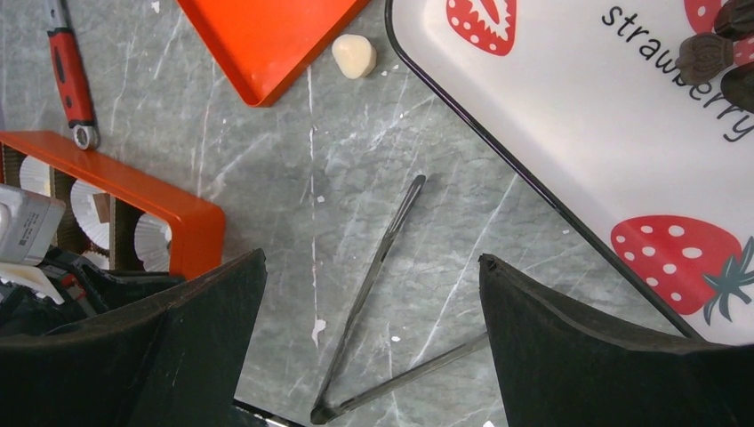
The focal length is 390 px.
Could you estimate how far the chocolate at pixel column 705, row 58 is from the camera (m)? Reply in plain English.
The camera's distance to the chocolate at pixel column 705, row 58 comes out to 0.212 m.
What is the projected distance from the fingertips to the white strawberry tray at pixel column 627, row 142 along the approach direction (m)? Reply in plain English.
The forward offset of the white strawberry tray at pixel column 627, row 142 from the gripper's fingertips along the tool axis is 0.111 m.
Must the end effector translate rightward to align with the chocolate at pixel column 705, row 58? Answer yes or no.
yes
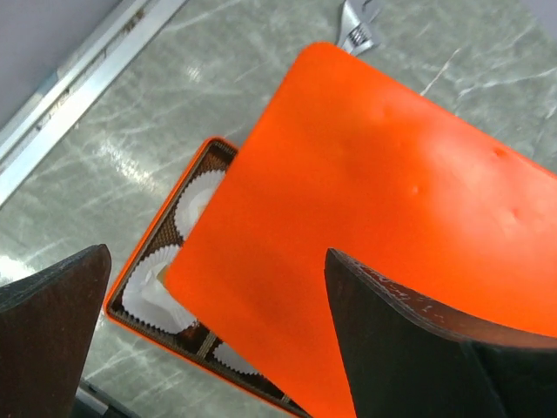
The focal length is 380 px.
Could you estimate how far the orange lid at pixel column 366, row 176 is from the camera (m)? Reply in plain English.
The camera's distance to the orange lid at pixel column 366, row 176 comes out to 0.216 m.
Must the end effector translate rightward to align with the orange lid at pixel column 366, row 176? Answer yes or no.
yes
